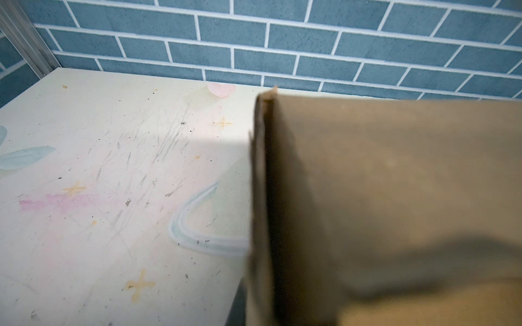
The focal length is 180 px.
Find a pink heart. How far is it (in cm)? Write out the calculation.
Pixel: (221, 90)
Edge pixels: (208, 89), (233, 91)
Span in pixels = √((233 − 208)² + (91 − 89)²) = 25 px
Actual span ≈ 4.7 cm
Distance from the camera = focal length × actual span / span in pixels = 180 × 4.7 / 25 = 33.8 cm
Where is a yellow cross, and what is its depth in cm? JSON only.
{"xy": [131, 284], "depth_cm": 16.1}
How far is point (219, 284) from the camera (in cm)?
16.5
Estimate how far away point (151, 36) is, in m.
0.344
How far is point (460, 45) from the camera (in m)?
0.327
